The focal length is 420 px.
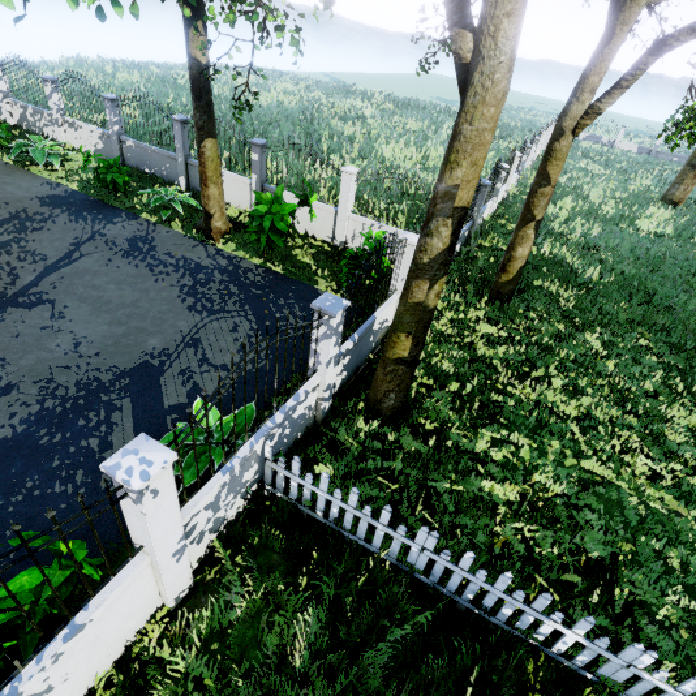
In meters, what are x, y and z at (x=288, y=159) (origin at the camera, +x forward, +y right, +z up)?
(18.83, -2.67, 8.67)

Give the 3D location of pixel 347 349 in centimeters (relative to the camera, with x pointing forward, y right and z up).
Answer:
(756, 1, -2)

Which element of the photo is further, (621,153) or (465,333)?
(621,153)

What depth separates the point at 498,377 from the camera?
337 inches

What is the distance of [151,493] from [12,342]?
261 inches

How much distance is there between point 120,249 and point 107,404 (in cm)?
592

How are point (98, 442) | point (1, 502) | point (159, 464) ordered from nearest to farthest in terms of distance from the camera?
1. point (159, 464)
2. point (1, 502)
3. point (98, 442)

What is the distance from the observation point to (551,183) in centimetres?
887

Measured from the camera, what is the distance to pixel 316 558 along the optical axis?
19.0 ft

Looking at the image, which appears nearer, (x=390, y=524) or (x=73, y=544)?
(x=73, y=544)

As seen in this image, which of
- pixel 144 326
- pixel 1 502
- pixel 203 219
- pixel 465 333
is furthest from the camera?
pixel 203 219

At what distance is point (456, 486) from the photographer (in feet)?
21.6

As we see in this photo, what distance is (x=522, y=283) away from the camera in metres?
12.1

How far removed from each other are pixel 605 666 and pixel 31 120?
2456cm

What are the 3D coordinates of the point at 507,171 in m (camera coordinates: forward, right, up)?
(17.33, 6.95, 7.69)

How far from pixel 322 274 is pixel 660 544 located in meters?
9.48

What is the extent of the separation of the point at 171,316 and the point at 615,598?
9.48m

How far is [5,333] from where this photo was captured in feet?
28.1

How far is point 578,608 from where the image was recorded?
527 centimetres

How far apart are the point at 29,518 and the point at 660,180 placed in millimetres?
36547

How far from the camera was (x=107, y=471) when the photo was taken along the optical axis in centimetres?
372

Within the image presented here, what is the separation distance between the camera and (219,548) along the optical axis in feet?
19.3

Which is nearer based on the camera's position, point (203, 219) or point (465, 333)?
point (465, 333)
